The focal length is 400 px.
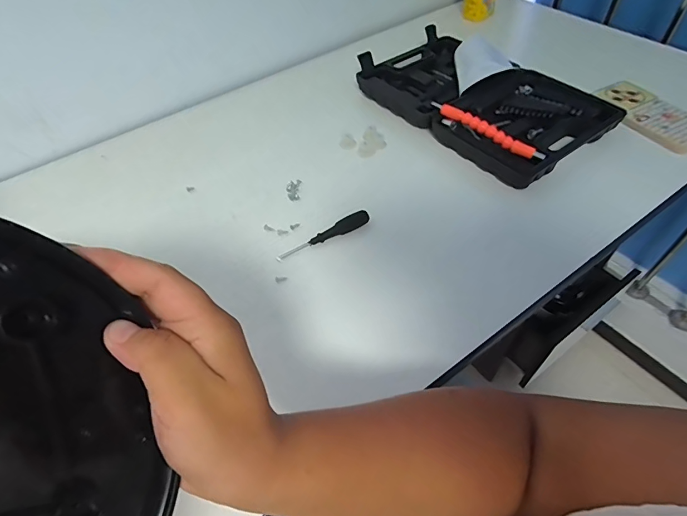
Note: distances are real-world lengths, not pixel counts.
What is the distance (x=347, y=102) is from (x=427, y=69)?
0.518 ft

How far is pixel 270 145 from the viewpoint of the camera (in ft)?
2.002

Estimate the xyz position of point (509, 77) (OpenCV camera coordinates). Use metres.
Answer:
(0.257, -0.280, 0.625)

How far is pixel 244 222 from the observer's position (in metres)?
0.507

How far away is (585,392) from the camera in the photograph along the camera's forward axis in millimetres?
1219

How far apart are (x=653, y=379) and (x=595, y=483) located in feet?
3.884

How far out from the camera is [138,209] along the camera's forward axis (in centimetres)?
52.5

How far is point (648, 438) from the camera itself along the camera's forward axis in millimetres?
234

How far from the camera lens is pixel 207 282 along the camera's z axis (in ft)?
1.457

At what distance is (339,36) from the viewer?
135.5cm

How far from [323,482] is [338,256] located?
28.5cm

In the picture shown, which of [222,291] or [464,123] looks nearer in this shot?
[222,291]

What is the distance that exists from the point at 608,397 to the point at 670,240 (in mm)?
492

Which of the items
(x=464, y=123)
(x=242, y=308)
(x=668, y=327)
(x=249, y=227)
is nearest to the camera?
(x=242, y=308)

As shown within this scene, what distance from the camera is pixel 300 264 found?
458 millimetres

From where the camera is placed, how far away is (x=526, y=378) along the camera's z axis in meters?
1.028

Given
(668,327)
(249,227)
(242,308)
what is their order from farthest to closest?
(668,327)
(249,227)
(242,308)

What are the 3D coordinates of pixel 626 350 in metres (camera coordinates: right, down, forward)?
(0.816, 0.266, 1.164)

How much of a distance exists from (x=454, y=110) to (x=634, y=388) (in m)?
1.086

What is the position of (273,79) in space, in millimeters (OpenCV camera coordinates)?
(-128, -325, 738)

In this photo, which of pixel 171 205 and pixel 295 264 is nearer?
pixel 295 264

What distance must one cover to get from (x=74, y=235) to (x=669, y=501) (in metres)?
0.587

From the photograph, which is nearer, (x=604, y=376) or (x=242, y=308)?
(x=242, y=308)
